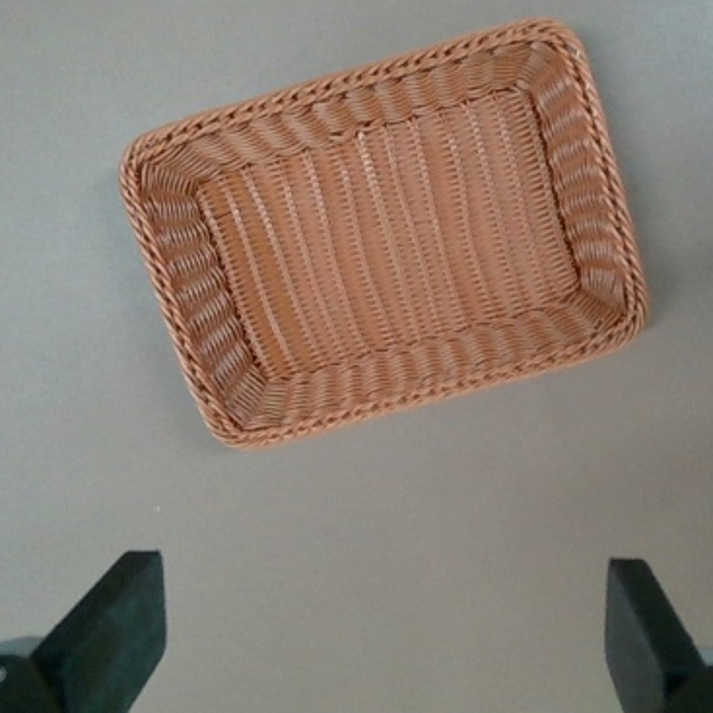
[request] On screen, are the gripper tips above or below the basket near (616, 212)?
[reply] Below.
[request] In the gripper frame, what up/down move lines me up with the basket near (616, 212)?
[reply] 0.102m up.
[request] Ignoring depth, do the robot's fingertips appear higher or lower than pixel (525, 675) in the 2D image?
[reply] Higher.
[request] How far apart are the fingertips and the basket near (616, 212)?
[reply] 0.425m.
